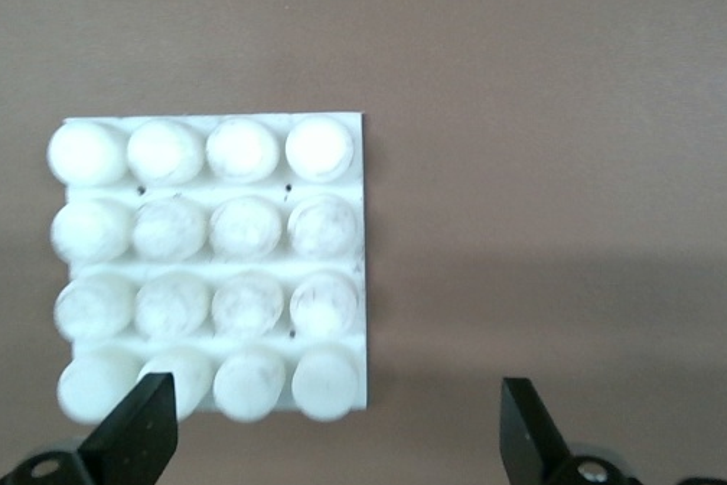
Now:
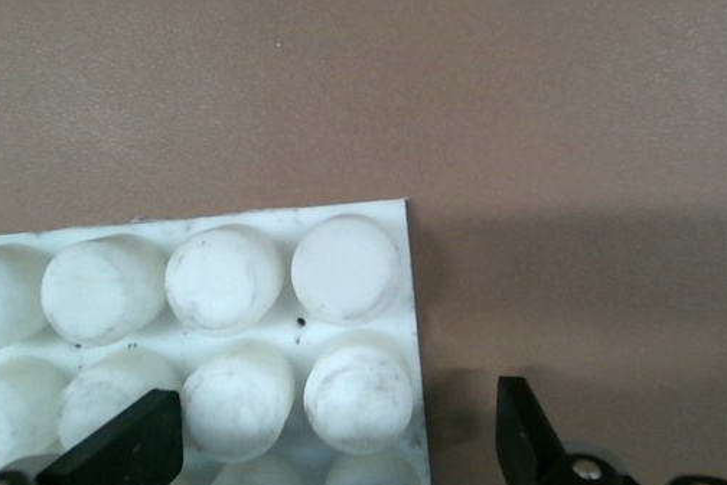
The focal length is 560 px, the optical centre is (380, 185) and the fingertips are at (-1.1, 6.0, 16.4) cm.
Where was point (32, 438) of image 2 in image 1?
[116, 241]
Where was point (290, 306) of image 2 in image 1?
[283, 175]
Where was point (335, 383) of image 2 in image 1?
[307, 215]
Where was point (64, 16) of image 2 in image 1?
out of view
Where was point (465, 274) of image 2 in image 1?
[397, 166]
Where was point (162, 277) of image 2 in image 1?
[204, 146]
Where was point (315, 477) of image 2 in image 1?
[290, 287]
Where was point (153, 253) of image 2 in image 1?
[197, 134]
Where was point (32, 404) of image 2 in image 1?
[116, 220]
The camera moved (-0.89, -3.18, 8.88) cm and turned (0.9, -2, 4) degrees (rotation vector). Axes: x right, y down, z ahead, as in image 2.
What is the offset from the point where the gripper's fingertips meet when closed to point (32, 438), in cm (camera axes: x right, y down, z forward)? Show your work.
Match in image 1: (116, 241)
Lens distortion: small
Corrected for the turn = (116, 241) rotated by (-0.9, 2, -4) degrees = (144, 266)
Parallax in y = 266 − 438 = -172 px
Pixels from centre = 266 − 185 = 81 px
Depth = (focal length × move down − pixels from centre × move ahead) ÷ parallax = (560 × (-3.18) − 81 × 8.88) ÷ (-172) = (-1780.8 − 719.28) ÷ (-172) = -2500.08 ÷ (-172) = 14.5 cm
Right of the camera = (x − centre x) × depth ÷ focal length = (32 − 380) × 14.5 ÷ 560 = -9.0 cm
Down from the camera = (y − centre y) × depth ÷ focal length = (438 − 185) × 14.5 ÷ 560 = 6.6 cm
From the fingertips = (right, down, depth) − fingertips = (-9.0, 6.6, 14.5) − (-1.1, 6.0, 16.4) = (-7.9, 0.6, -1.9) cm
Would closing now pinch that exact spot? no
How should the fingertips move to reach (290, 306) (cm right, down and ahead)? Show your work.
Match in image 1: (283, 175)
Lens distortion: small
Corrected for the turn = (283, 175) rotated by (-0.9, 2, -4) degrees = (303, 190)
Parallax in y = 190 − 306 = -116 px
Pixels from centre = 190 − 185 = 5 px
Depth = (focal length × move down − pixels from centre × move ahead) ÷ parallax = (560 × (-3.18) − 5 × 8.88) ÷ (-116) = (-1780.8 − 44.4) ÷ (-116) = -1825.2 ÷ (-116) = 15.7 cm
Right of the camera = (x − centre x) × depth ÷ focal length = (290 − 380) × 15.7 ÷ 560 = -2.5 cm
Down from the camera = (y − centre y) × depth ÷ focal length = (306 − 185) × 15.7 ÷ 560 = 3.4 cm
From the fingertips = (right, down, depth) − fingertips = (-2.5, 3.4, 15.7) − (-1.1, 6.0, 16.4) = (-1.4, -2.6, -0.7) cm
Would closing now pinch that exact spot? no
